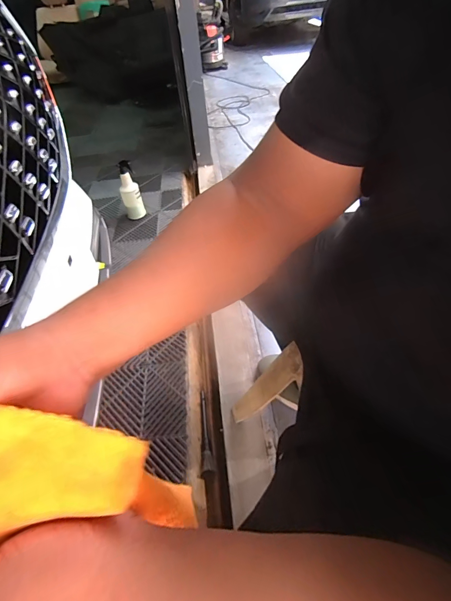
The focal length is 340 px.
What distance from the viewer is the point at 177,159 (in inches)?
77.82

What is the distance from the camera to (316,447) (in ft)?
1.238

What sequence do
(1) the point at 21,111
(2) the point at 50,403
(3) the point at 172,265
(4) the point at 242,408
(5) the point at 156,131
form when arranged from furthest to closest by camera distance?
(5) the point at 156,131, (4) the point at 242,408, (1) the point at 21,111, (3) the point at 172,265, (2) the point at 50,403

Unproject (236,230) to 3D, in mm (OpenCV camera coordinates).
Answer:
(10, -74, 321)

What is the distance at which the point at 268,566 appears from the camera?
26.3cm

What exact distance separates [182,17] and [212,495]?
6.204 ft

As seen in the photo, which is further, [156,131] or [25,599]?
[156,131]

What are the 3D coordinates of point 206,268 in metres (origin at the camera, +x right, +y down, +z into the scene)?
(-0.019, -0.037, 0.320)

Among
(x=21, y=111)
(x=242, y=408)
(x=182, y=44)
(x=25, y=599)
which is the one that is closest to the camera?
(x=25, y=599)

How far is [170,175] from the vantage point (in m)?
1.828

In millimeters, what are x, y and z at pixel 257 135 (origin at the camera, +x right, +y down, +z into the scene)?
(222, -1172, 2139)

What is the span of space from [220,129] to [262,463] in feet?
7.333

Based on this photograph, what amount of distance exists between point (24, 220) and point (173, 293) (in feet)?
0.982

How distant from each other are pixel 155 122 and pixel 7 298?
8.146ft

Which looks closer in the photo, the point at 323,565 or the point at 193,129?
the point at 323,565

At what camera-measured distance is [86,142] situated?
2.243 metres

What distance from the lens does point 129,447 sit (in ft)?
0.876

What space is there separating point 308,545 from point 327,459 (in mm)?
93

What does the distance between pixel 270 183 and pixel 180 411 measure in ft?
2.580

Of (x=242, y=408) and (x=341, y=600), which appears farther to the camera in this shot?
(x=242, y=408)

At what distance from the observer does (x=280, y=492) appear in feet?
1.250

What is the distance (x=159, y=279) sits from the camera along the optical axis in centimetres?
30.5

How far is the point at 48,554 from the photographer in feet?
0.755
